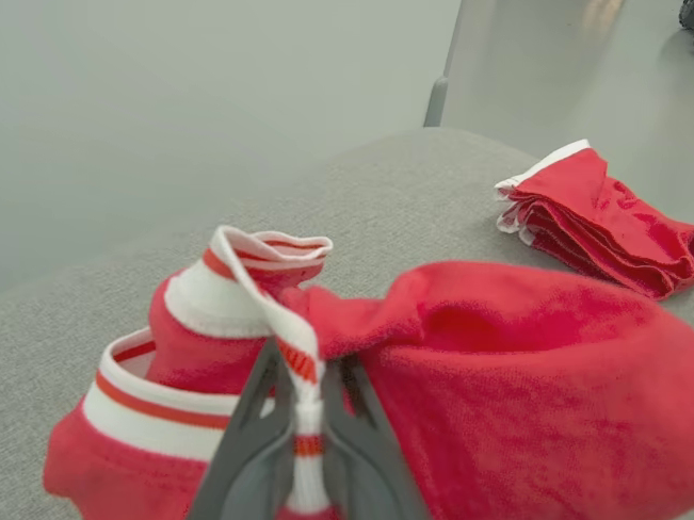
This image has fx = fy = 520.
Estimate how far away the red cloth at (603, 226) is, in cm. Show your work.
True size ≈ 14.0 cm
Endpoints: (525, 172), (689, 286)
Apparent size = √((689 - 525)² + (286 - 172)²) = 200 px
Depth = focal length × true size / apparent size = 520 × 14.0 / 200 = 36.4 cm
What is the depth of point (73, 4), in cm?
53.4
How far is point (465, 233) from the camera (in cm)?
43.1
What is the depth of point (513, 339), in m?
0.103
